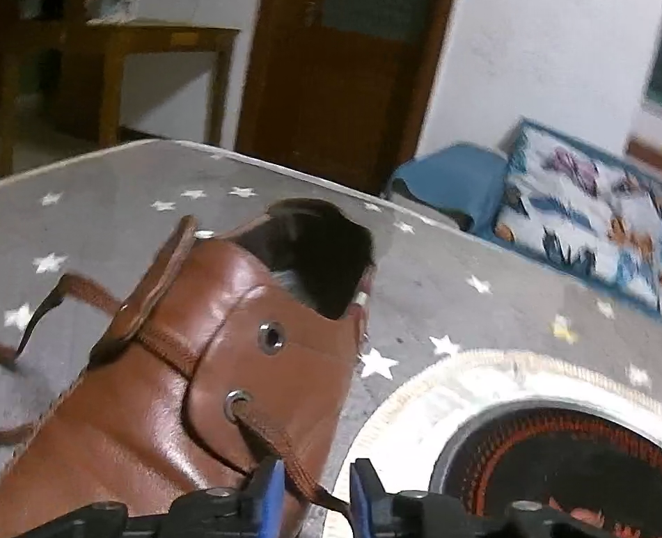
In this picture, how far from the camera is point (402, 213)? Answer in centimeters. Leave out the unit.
55.7
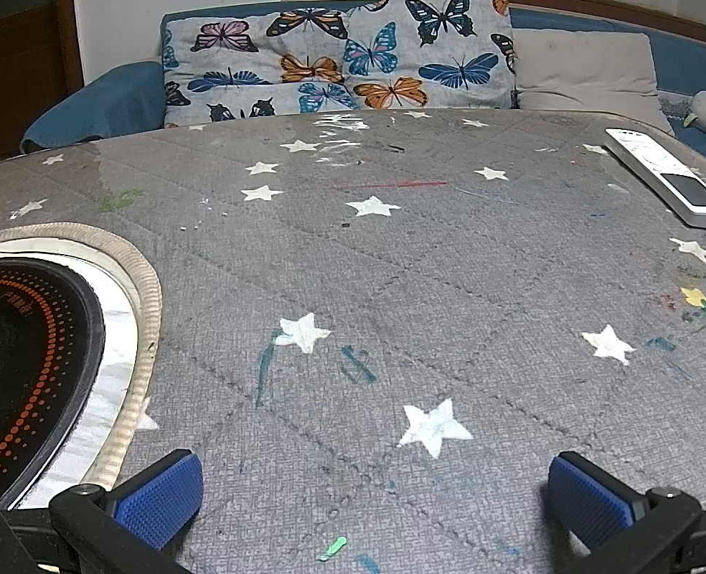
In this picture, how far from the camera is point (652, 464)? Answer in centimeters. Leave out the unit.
14.5
